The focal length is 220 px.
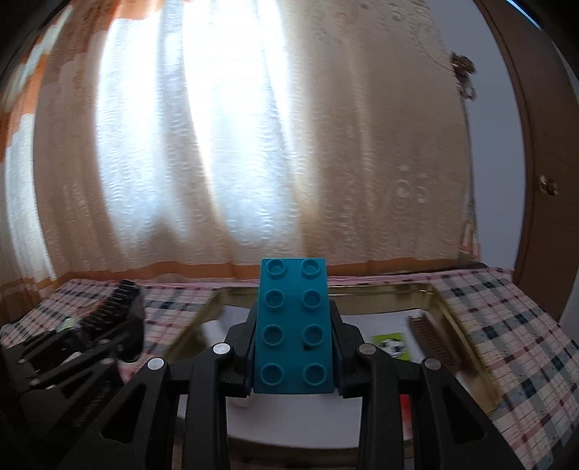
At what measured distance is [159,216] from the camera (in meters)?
0.412

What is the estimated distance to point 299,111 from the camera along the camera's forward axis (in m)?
0.316

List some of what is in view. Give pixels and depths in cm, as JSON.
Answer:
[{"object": "teal studded brick", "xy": [293, 325], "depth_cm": 8.8}]

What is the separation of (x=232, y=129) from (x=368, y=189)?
237 millimetres

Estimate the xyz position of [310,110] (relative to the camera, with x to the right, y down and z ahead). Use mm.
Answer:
(30, -221, 303)

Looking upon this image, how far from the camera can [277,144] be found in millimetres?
311

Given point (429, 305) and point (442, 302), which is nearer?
point (442, 302)

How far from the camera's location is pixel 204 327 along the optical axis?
0.226 metres

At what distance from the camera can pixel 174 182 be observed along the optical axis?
34.2 centimetres

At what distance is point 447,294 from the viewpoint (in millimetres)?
295

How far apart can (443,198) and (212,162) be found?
1.342 ft

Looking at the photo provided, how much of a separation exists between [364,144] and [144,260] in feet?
1.649

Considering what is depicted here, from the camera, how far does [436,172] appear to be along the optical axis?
306mm

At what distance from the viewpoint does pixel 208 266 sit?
41.4 centimetres

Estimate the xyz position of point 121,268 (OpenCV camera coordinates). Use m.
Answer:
(-0.418, 0.047, 0.427)

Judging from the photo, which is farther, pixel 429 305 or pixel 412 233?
pixel 412 233
